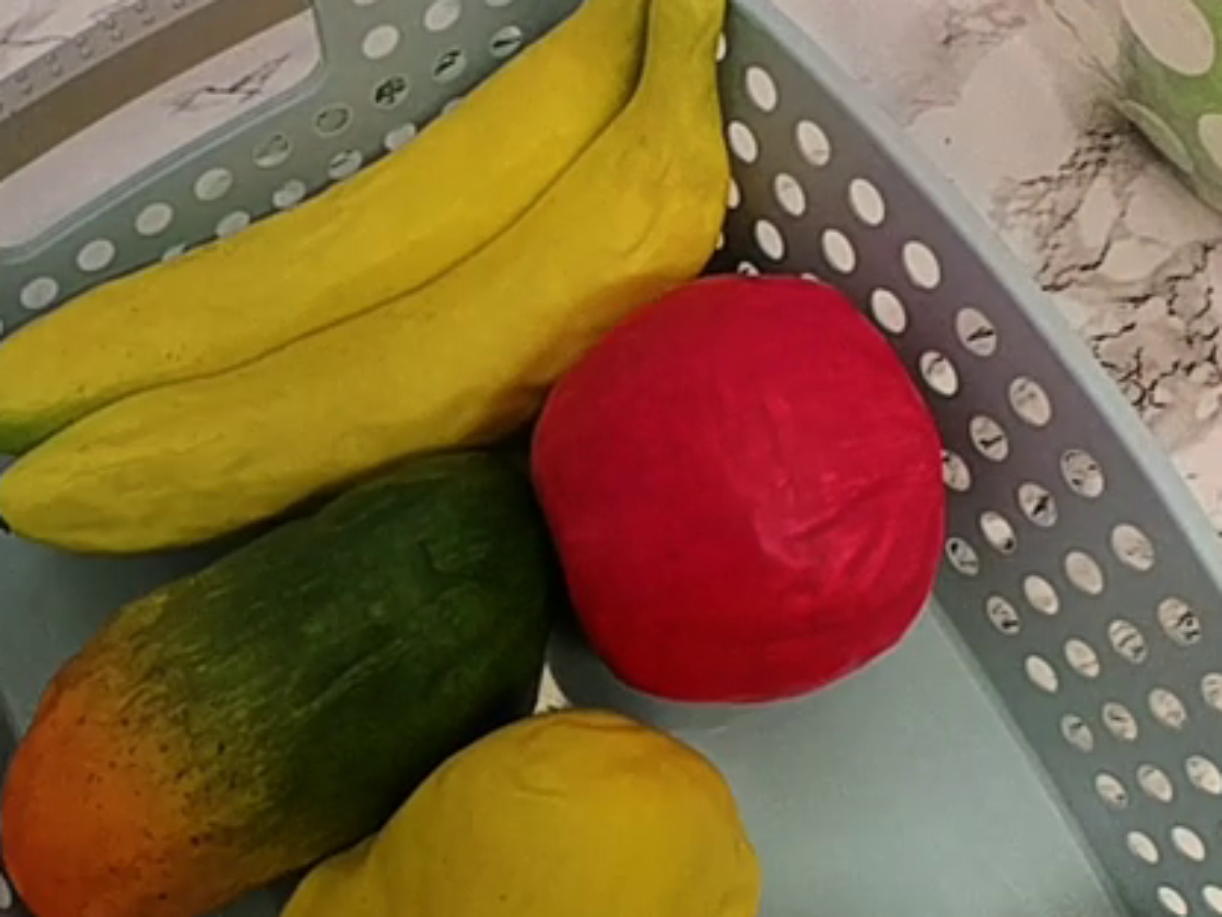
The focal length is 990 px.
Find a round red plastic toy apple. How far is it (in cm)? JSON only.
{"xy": [738, 480], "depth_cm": 14.5}
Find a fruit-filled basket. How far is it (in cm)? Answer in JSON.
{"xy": [1070, 827], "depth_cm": 19.8}
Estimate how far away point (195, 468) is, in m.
0.173
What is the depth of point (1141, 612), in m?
0.148
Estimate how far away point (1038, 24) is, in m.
0.256
